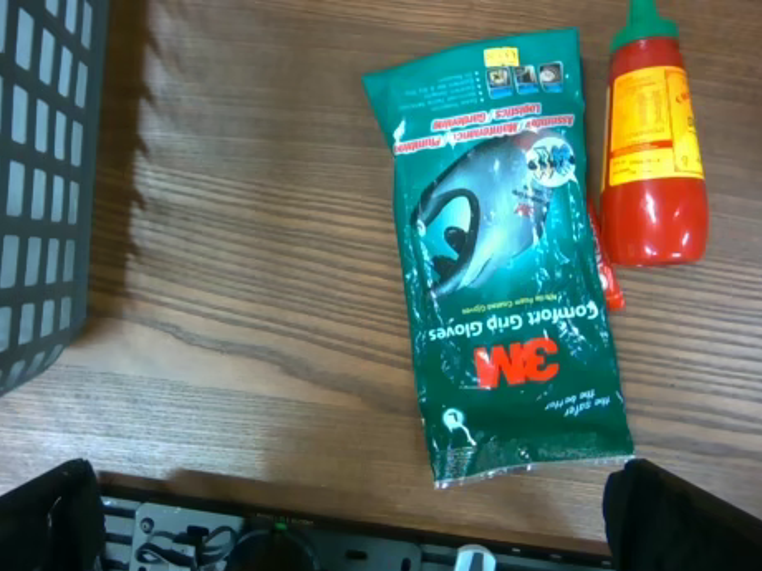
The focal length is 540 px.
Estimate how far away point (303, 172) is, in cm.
37.9
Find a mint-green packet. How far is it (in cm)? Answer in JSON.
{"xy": [477, 106], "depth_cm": 34.0}
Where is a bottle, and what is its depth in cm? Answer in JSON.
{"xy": [653, 191], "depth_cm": 32.3}
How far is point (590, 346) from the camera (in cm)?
36.2
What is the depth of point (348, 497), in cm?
39.3
